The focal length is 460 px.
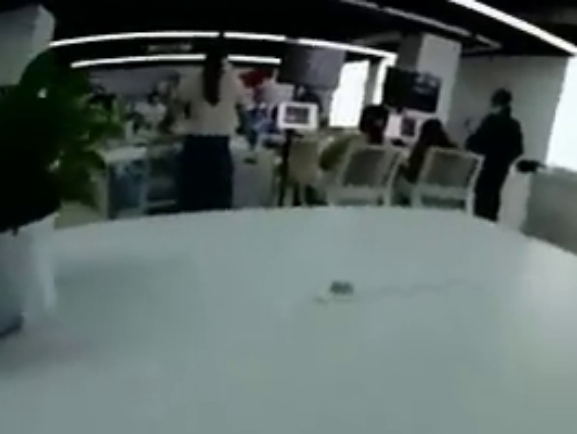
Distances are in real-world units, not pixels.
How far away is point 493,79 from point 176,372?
661.7 centimetres

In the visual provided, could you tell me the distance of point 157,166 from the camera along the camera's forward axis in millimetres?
3074

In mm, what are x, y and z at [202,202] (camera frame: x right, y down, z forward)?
(-542, -109, 2869)

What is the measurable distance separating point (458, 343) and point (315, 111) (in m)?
3.31

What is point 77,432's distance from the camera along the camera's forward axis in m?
0.33

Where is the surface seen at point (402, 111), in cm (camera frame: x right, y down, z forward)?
(90.0, -91.8, 380.5)

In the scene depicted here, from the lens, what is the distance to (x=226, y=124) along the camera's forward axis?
2.85m

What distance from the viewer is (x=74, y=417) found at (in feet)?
1.15

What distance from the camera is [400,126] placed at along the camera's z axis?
152.89 inches

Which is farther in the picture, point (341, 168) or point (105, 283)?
point (341, 168)

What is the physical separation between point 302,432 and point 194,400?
0.11 meters

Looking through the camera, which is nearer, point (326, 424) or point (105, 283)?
point (326, 424)

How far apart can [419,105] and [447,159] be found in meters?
0.81

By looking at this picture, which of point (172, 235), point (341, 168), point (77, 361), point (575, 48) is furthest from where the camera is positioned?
point (575, 48)

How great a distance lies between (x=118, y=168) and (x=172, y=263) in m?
2.64

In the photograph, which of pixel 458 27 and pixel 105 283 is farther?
pixel 458 27

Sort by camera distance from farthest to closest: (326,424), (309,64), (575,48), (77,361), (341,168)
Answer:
(575,48) > (309,64) > (341,168) > (77,361) > (326,424)

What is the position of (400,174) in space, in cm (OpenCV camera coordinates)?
(82.2, -32.7, 342.1)

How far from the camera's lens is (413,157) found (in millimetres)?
3368

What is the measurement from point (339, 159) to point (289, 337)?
96.06 inches

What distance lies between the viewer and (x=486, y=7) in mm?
4184

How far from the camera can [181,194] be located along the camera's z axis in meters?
2.86

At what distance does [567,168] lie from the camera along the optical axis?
488.7 cm
